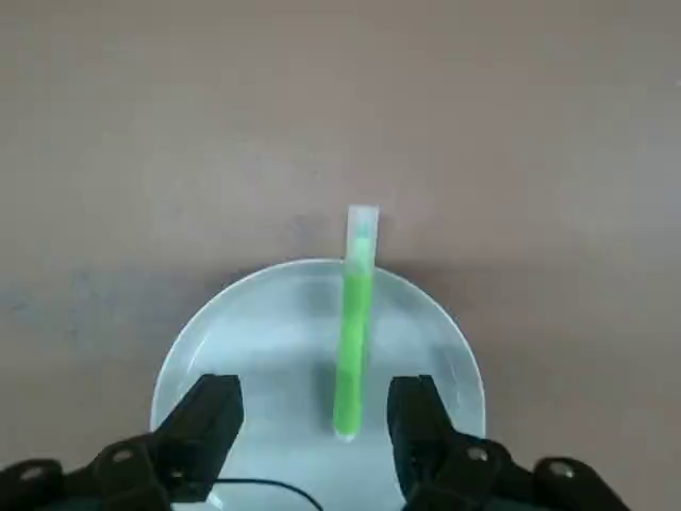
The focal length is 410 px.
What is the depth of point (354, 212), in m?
0.238
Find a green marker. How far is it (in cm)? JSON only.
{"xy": [355, 319], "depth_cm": 22.5}
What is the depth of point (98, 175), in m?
0.229
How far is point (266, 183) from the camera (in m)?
0.236
